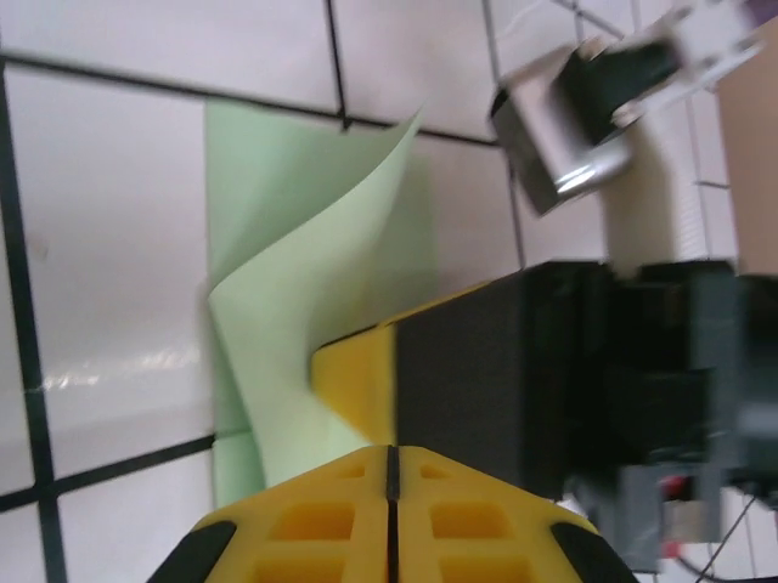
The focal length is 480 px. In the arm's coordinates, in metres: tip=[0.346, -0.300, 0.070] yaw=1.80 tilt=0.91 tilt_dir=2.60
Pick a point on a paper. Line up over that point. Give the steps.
Paper: pixel (322, 252)
Going straight down, the gripper lands at: (249, 434)
Error right in the picture ≈ 0.023 m
Error up in the picture ≈ 0.058 m
Picture right, in the arm's axes = (cos(yaw), sin(yaw)) = (cos(1.80), sin(1.80)) = (-0.227, 0.974)
Picture up, in the arm's axes = (-sin(yaw), cos(yaw)) = (-0.974, -0.227)
Move = error right × picture right + error up × picture up = 0.023 × (-0.227, 0.974) + 0.058 × (-0.974, -0.227) = (-0.062, 0.009) m
Goal = tip + move = (0.346, -0.300) + (-0.062, 0.009) = (0.284, -0.291) m
Length of the move = √((-0.062)² + 0.009²) = 0.063 m
Lined up before moving (within 0.02 m)? 0.063 ≥ 0.02, so no
